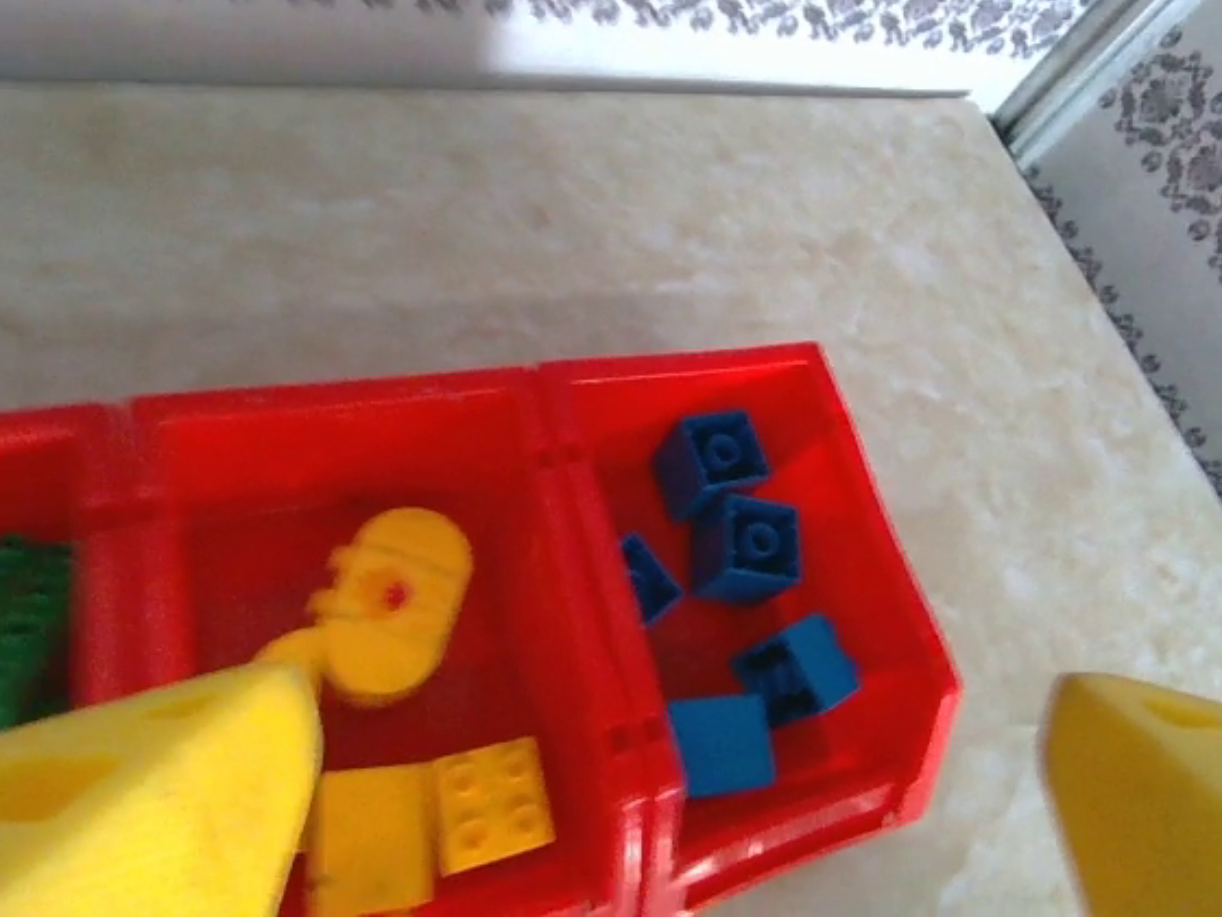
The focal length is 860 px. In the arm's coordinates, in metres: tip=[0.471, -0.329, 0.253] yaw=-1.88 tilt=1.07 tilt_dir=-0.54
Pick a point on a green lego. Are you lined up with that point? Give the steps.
Green lego: pixel (27, 573)
Spot straight below the gripper: (402, 853)
Error right in the picture ≈ -0.119 m
Error up in the picture ≈ 0.068 m
Picture right, in the arm's axes = (cos(yaw), sin(yaw)) = (cos(-1.88), sin(-1.88)) = (-0.304, -0.953)
Picture up, in the arm's axes = (-sin(yaw), cos(yaw)) = (0.953, -0.304)
Move = error right * picture right + error up * picture up = -0.119 * (-0.304, -0.953) + 0.068 * (0.953, -0.304) = (0.101, 0.093) m
New position = tip + move = (0.471, -0.329) + (0.101, 0.093) = (0.572, -0.236) m
Length of the move = sqrt(0.101^2 + 0.093^2) = 0.137 m
Lined up (within 0.02 m)? 0.137 >= 0.02, so no
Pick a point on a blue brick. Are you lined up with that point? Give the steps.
Blue brick: pixel (799, 667)
Spot straight below the gripper: (402, 853)
Error right in the picture ≈ 0.125 m
Error up in the picture ≈ 0.064 m
Picture right, in the arm's axes = (cos(yaw), sin(yaw)) = (cos(-1.88), sin(-1.88)) = (-0.304, -0.953)
Picture up, in the arm's axes = (-sin(yaw), cos(yaw)) = (0.953, -0.304)
Move = error right * picture right + error up * picture up = 0.125 * (-0.304, -0.953) + 0.064 * (0.953, -0.304) = (0.023, -0.139) m
New position = tip + move = (0.471, -0.329) + (0.023, -0.139) = (0.494, -0.468) m
Length of the move = sqrt(0.023^2 + (-0.139)^2) = 0.141 m
Lined up (within 0.02 m)? 0.141 >= 0.02, so no
